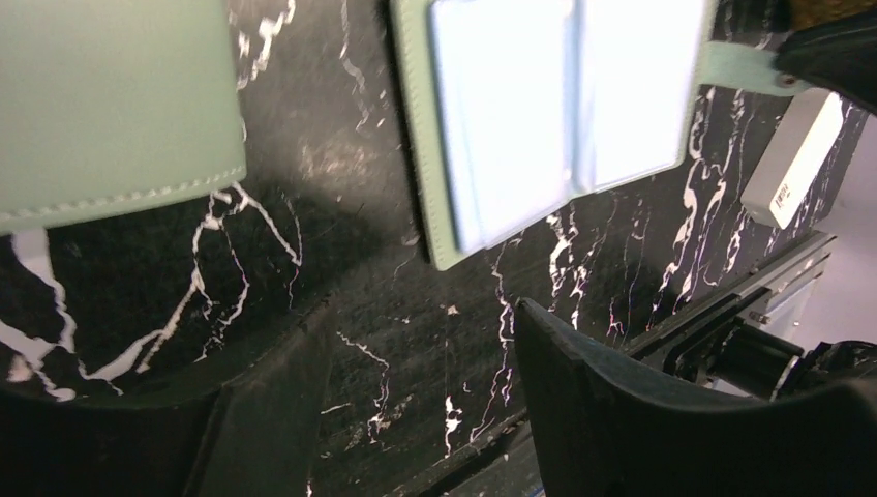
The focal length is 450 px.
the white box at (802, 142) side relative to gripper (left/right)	right
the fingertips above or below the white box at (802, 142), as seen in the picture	below
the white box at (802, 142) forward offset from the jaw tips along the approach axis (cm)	20.6
